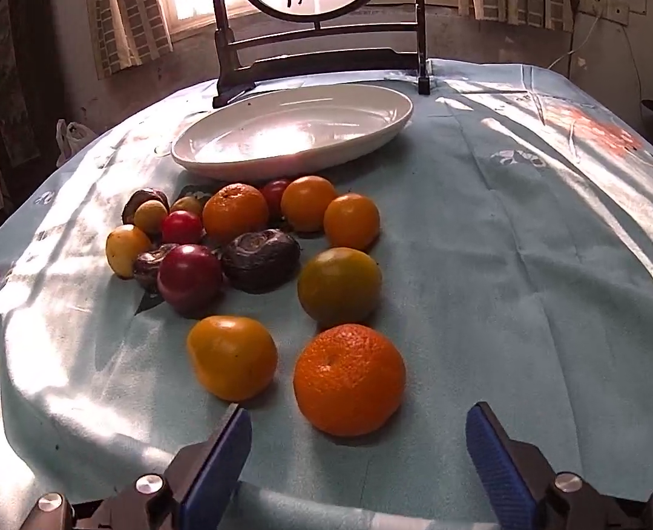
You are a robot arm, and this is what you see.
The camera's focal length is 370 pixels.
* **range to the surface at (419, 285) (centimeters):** 19.9
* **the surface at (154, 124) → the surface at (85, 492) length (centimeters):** 58.9
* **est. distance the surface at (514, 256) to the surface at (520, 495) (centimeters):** 17.0
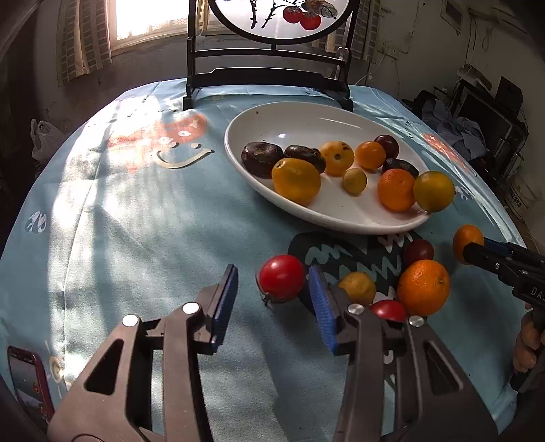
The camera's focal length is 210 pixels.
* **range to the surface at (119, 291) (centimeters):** 11.7
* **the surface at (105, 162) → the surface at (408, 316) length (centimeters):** 35.9
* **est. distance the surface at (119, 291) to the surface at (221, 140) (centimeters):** 21.1
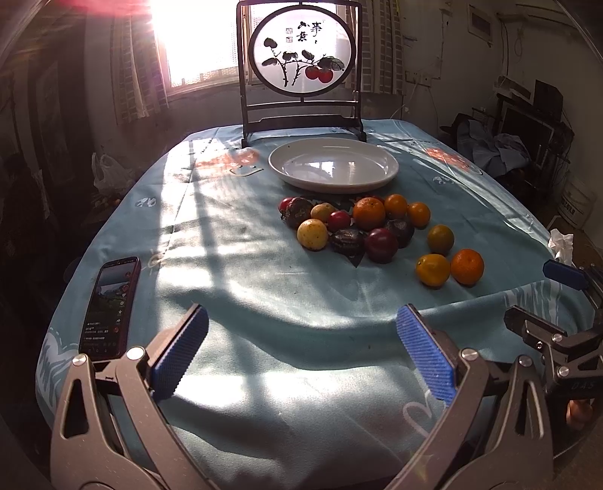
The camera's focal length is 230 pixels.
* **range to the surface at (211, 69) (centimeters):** 94.2
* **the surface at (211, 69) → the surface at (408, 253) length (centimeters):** 131.6
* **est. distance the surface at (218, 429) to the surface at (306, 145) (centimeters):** 54.0
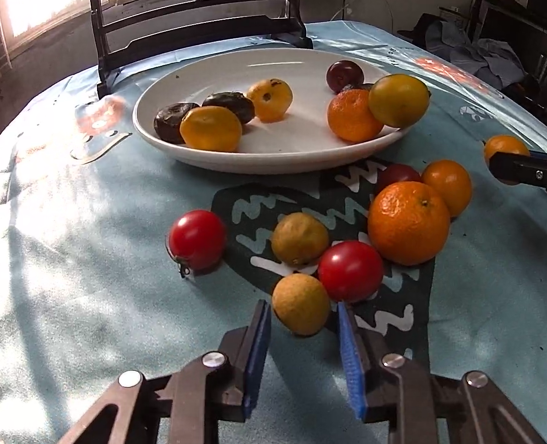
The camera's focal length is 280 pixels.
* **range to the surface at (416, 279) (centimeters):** 13.8
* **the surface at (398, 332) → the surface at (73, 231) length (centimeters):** 21.3
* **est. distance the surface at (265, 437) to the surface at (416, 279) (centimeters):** 11.1
